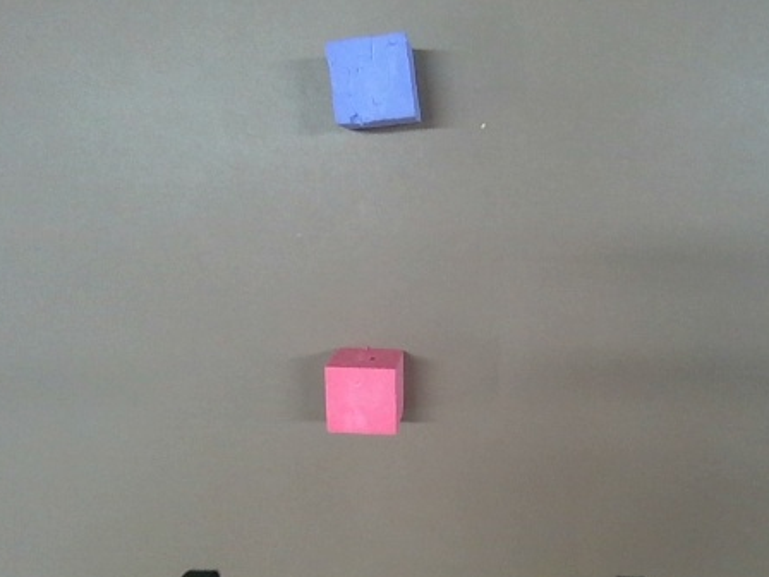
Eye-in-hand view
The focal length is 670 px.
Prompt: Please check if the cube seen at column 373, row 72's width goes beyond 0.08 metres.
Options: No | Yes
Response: No

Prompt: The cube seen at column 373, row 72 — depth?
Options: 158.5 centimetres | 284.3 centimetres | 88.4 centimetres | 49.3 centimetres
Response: 49.3 centimetres

